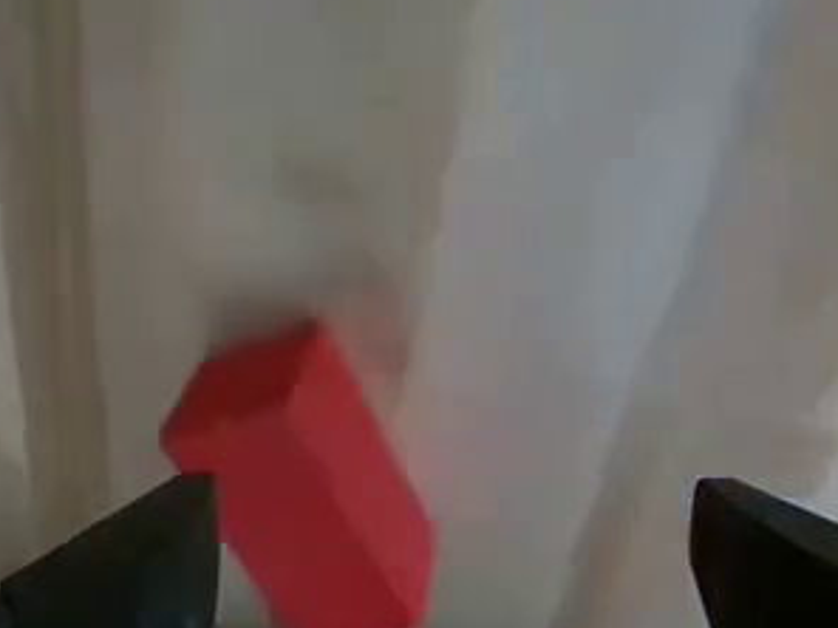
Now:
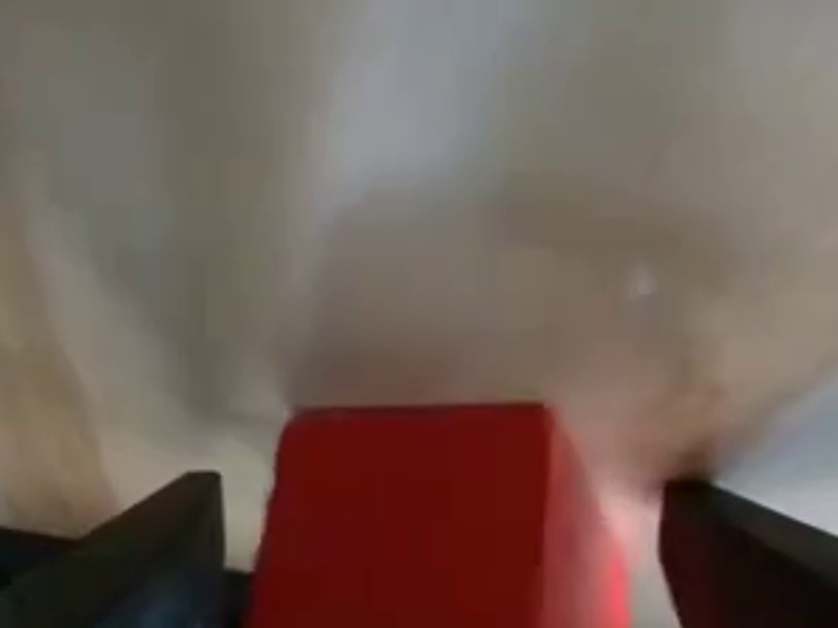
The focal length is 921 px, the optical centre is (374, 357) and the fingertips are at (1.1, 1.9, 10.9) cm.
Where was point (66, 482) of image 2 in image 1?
[89, 496]
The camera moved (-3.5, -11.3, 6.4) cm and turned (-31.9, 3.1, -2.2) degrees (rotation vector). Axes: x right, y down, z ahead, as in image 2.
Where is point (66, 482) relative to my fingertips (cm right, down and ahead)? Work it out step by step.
In image 1: (89, 496)
Lens distortion: small
Corrected for the turn = (89, 496) rotated by (31.9, -3.1, 2.2) degrees = (12, -57)
Shift in y = -57 − 482 = -539 px
Pixels from centre = -57 − 357 = -414 px
Depth = (focal length × move down − pixels from centre × move ahead) / shift = (921 × (-11.3) − (-414) × 6.4) / (-539) = (-10407.3 − (-2649.6)) / (-539) = -7757.7 / (-539) = 14.4 cm
Right of the camera = (x − centre x) × depth / focal length = (66 − 374) × 14.4 / 921 = -4.8 cm
Down from the camera = (y − centre y) × depth / focal length = (482 − 357) × 14.4 / 921 = 2.0 cm
Offset = (right, down, depth) − fingertips = (-4.8, 2.0, 14.4) − (1.1, 1.9, 10.9) = (-5.9, 0.1, 3.5) cm
Between the fingers? no
